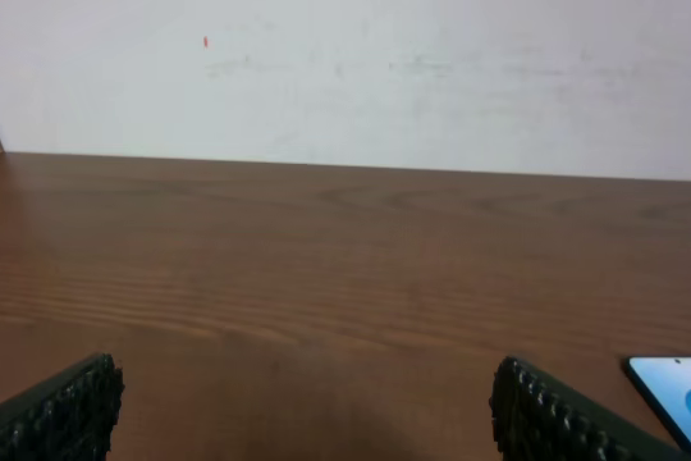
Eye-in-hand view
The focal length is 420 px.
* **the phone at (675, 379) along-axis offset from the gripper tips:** 5.5 in
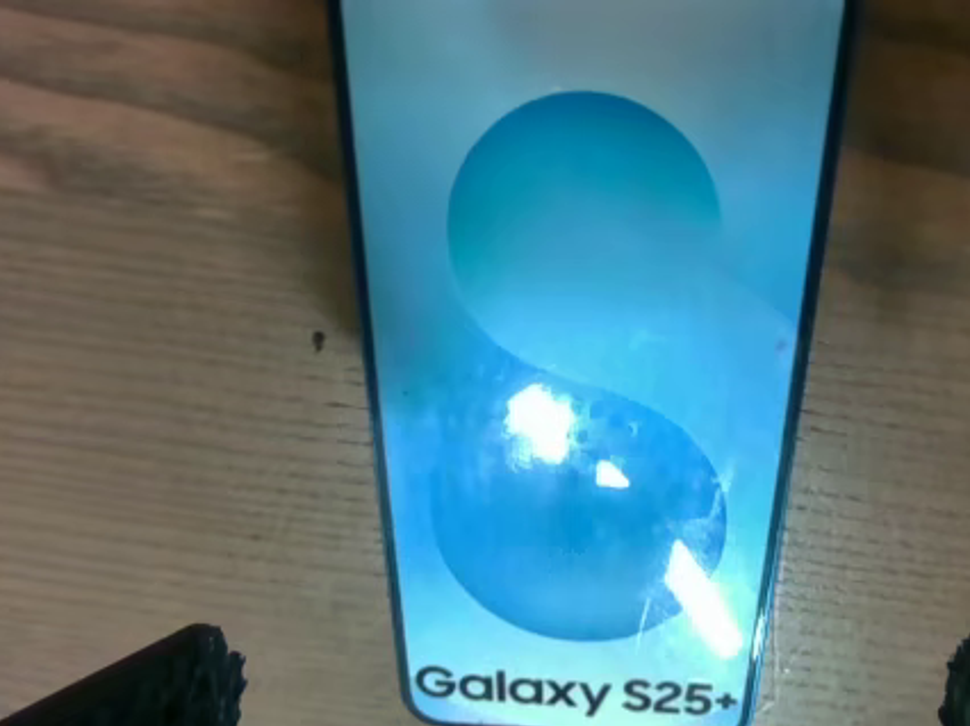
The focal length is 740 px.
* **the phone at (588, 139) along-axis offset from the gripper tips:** 1.8 in
